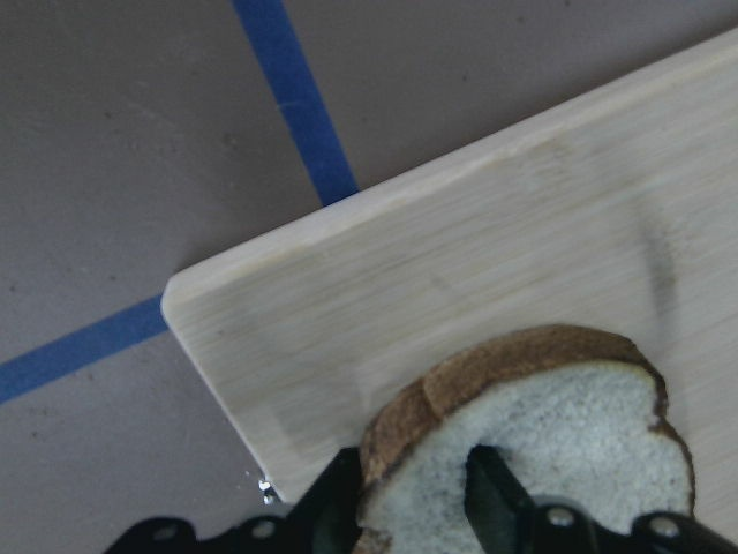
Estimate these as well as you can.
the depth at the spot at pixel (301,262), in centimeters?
12.4 centimeters

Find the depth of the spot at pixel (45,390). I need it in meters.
0.140 meters

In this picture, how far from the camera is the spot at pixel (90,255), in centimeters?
12.8 centimeters

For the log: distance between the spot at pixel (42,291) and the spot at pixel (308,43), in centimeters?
8.7 centimeters

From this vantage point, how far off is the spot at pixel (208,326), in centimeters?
12.5 centimeters

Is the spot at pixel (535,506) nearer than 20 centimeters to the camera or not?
yes

